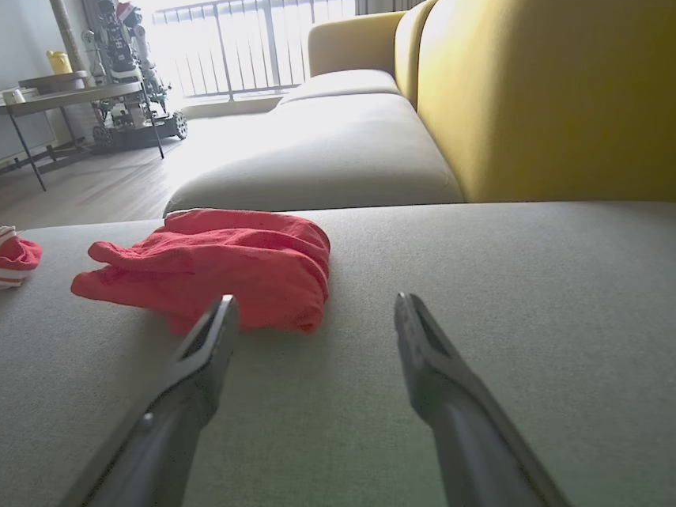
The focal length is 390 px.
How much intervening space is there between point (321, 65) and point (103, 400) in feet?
9.555

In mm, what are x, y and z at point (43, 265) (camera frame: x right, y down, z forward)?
(-332, 13, 413)

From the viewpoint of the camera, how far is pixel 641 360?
245 mm

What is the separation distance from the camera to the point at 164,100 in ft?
9.649

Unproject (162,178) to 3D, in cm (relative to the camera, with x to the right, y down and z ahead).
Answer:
(-97.6, -41.8, 211.8)

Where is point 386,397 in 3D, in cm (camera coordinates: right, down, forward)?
(2.9, 8.6, 23.1)

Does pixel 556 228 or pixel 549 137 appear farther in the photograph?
pixel 549 137

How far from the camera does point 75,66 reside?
118.45 inches

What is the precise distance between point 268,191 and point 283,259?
46.8cm

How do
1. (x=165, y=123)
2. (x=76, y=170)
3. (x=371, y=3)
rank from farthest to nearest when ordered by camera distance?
(x=371, y=3) → (x=165, y=123) → (x=76, y=170)

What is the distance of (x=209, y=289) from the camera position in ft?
0.820

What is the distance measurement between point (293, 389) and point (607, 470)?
0.168 metres

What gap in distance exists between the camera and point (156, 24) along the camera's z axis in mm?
3700

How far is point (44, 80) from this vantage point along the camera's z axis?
2504mm

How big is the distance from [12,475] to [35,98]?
2.714 metres

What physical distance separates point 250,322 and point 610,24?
0.573m

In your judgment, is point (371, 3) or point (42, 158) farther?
point (371, 3)

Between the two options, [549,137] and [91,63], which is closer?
[549,137]

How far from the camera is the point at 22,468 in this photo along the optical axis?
0.674ft

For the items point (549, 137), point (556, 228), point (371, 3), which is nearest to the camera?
point (556, 228)

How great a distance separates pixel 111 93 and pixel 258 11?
209.4 cm

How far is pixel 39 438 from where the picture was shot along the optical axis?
22.1cm

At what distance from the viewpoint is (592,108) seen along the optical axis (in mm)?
547
